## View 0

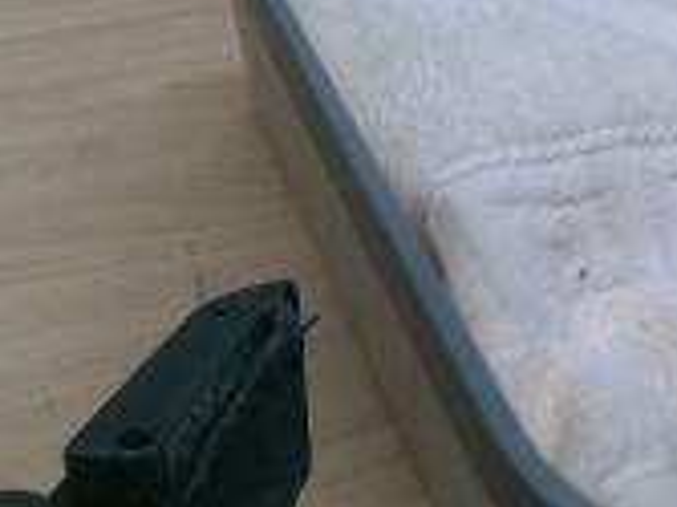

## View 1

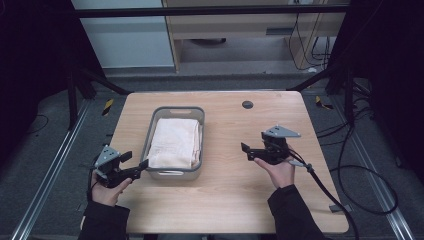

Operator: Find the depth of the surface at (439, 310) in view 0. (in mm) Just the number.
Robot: 133
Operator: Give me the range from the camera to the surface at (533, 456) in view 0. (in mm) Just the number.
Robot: 114
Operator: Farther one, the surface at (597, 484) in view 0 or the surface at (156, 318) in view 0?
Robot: surface at (156, 318) in view 0
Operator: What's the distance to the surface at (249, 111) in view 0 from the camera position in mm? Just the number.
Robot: 316
